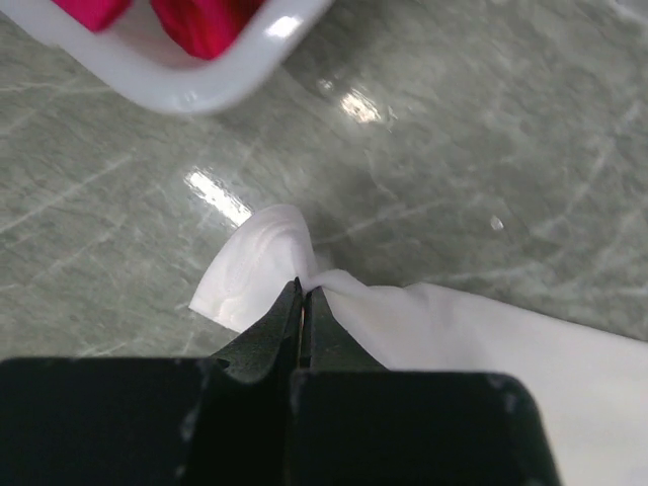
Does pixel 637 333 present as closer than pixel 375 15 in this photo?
No

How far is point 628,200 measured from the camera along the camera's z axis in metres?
0.220

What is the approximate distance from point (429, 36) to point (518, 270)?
0.143 meters

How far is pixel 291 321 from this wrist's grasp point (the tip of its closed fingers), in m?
0.044

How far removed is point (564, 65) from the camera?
20.7 centimetres

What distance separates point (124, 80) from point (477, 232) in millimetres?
194

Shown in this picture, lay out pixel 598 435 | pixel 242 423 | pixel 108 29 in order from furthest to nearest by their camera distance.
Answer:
pixel 598 435, pixel 108 29, pixel 242 423

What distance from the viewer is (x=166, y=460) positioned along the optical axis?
30 millimetres

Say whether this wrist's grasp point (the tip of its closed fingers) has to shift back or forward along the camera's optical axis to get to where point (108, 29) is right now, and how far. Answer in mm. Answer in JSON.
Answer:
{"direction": "back", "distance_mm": 24}

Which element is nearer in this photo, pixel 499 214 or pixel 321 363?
pixel 321 363

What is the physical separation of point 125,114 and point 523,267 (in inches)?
10.12

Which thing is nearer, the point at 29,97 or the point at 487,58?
the point at 487,58

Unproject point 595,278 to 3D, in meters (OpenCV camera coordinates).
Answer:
(0.162, 0.020, 0.232)

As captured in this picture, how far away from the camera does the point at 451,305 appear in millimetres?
233

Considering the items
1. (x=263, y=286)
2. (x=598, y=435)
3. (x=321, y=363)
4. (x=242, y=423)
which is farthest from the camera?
(x=598, y=435)

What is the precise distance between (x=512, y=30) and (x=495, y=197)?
88 mm

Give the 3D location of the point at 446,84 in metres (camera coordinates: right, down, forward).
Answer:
(0.067, -0.088, 0.215)

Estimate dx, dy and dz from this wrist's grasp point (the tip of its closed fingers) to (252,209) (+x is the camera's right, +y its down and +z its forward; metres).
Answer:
(-0.037, -0.040, 0.095)

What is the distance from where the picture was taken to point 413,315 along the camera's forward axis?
0.754 ft

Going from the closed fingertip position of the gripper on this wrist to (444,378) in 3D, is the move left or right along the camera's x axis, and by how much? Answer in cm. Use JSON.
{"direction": "right", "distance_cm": 1.6}

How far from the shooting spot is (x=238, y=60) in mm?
123

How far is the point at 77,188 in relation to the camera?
0.832 feet

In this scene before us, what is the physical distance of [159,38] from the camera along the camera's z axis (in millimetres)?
146

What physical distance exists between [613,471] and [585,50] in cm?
24.8

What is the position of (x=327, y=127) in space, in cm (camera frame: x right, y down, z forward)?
(0.3, -6.8, 22.7)

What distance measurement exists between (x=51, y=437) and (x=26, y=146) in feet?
0.943

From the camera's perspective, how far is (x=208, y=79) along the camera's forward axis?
0.410ft
